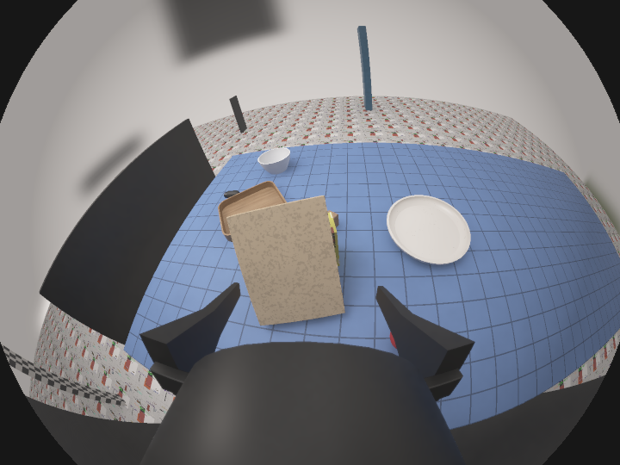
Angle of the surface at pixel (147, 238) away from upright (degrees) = 0 deg
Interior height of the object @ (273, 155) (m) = 0.041 meters
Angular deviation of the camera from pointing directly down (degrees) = 42 deg
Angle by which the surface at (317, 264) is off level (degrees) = 53 deg
